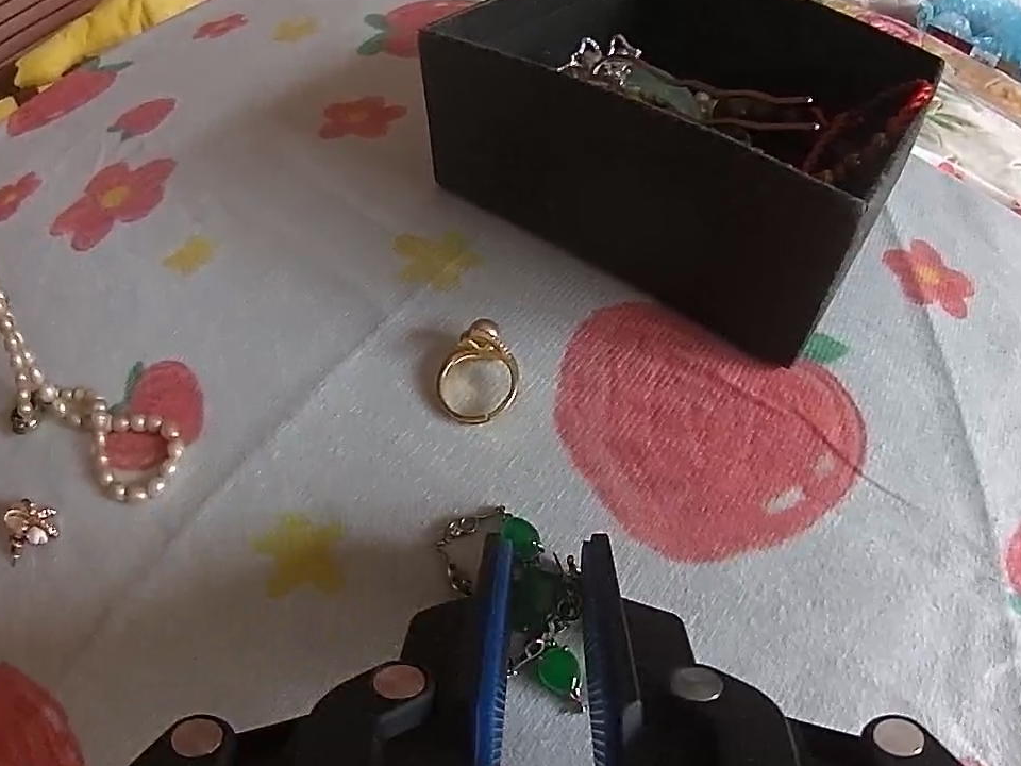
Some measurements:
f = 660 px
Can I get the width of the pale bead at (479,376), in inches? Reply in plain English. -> The pale bead at (479,376) is roughly 0.8 in across.
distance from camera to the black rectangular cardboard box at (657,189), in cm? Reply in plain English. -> The black rectangular cardboard box at (657,189) sits 15.0 cm from the camera.
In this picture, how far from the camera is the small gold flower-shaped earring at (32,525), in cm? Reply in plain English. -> From the lens, the small gold flower-shaped earring at (32,525) is about 12.3 cm away.
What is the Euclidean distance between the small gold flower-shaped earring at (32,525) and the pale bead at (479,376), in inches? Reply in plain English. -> The Euclidean distance from the small gold flower-shaped earring at (32,525) to the pale bead at (479,376) measures 4.8 in.
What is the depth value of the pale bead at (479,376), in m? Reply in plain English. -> From the lens, the pale bead at (479,376) is about 0.161 m away.
